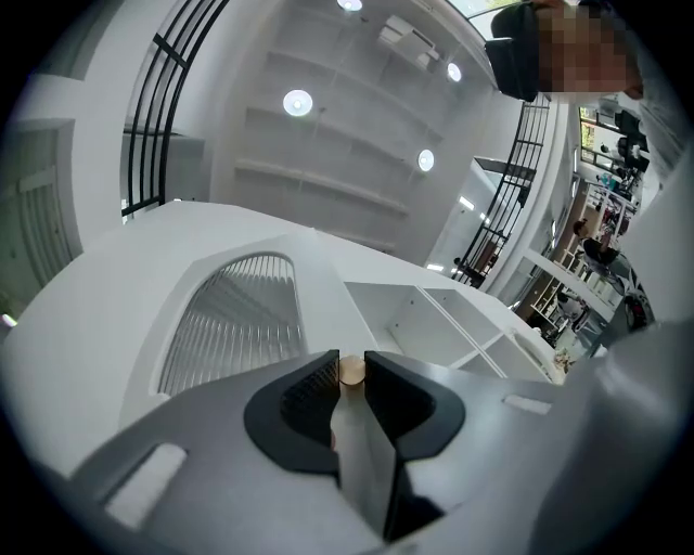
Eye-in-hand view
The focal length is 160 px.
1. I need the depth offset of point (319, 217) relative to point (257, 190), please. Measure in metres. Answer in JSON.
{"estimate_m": 0.85}
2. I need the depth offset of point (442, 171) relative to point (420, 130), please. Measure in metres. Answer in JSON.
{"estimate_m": 0.56}
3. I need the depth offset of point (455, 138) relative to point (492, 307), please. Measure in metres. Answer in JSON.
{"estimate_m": 2.07}
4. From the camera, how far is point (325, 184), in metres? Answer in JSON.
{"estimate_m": 3.78}
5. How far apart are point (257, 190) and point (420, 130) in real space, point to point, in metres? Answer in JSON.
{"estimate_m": 4.68}
